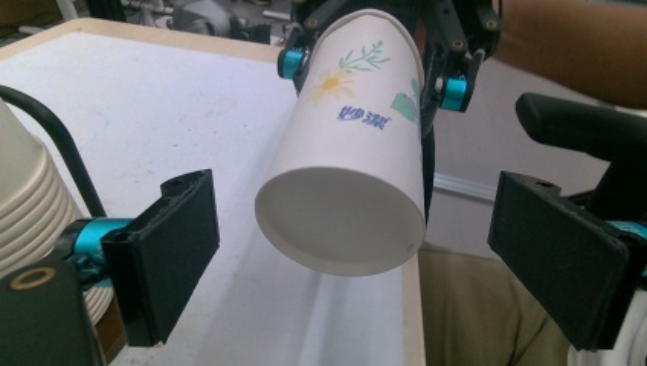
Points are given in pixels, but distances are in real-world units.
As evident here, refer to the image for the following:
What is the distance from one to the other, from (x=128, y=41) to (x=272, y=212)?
1.724 feet

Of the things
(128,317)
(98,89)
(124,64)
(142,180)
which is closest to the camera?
(128,317)

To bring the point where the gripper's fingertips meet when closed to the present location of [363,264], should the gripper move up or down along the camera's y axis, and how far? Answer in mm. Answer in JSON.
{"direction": "down", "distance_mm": 25}

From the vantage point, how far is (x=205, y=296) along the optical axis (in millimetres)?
213

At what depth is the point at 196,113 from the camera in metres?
0.372

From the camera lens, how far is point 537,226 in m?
0.082

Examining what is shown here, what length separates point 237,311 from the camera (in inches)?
8.17

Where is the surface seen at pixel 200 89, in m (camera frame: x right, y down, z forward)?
(-0.153, -0.116, 0.414)

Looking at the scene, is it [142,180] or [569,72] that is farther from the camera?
[569,72]

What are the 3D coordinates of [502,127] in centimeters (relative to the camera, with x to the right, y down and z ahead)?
(81.7, -24.5, 148.8)

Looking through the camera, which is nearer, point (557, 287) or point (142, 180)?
point (557, 287)

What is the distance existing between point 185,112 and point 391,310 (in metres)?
0.300

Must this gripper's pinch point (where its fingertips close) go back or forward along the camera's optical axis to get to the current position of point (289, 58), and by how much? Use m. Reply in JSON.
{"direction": "forward", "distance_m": 0.061}

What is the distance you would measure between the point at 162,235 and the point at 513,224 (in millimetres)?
90

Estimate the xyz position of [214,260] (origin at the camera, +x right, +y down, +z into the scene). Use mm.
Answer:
(-76, 56, 234)

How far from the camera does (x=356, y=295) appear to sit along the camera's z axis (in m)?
0.225

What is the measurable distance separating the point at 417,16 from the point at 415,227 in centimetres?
14.1

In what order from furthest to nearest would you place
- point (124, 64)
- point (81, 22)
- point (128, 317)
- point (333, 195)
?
point (81, 22) > point (124, 64) > point (333, 195) > point (128, 317)

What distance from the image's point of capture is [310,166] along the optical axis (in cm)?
10.0

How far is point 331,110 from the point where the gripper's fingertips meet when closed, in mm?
33

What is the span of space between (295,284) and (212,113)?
235 mm

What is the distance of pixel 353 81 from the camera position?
0.128 m

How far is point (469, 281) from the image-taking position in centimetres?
33.6

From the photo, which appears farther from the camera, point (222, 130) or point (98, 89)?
point (98, 89)

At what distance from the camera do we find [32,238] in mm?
133

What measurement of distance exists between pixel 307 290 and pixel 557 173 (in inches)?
55.06

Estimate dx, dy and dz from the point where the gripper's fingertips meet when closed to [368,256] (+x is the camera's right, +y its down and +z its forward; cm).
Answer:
(0.6, 2.1, 0.9)
